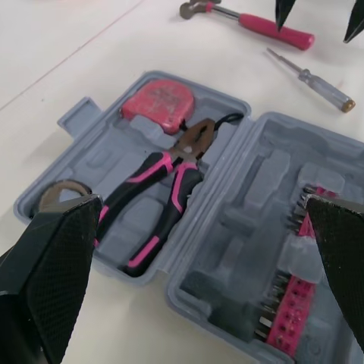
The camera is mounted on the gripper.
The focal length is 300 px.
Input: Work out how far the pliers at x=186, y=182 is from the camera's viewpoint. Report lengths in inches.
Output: Somewhere near 9.4 in.
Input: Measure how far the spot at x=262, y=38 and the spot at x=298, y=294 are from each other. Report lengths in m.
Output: The distance is about 0.331 m.
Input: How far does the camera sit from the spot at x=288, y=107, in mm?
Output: Around 314 mm.
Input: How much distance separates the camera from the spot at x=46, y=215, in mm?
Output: That's 74 mm.
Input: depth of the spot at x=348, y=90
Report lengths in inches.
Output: I'd say 13.1 in.
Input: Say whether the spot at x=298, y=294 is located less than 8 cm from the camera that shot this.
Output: No
